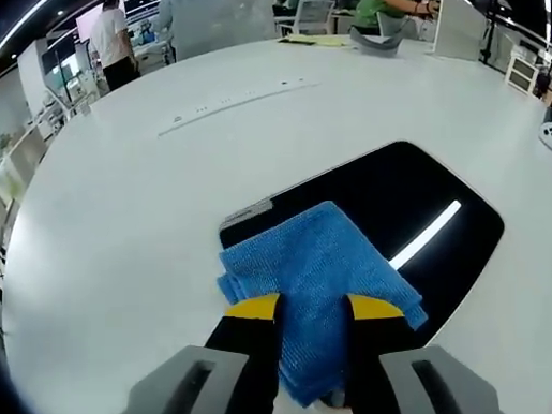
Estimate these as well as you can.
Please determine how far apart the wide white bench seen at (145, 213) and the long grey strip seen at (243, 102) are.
About 9.2 inches.
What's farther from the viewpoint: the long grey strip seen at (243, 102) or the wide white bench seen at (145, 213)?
That would be the long grey strip.
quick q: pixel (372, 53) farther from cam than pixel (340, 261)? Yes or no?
Yes.
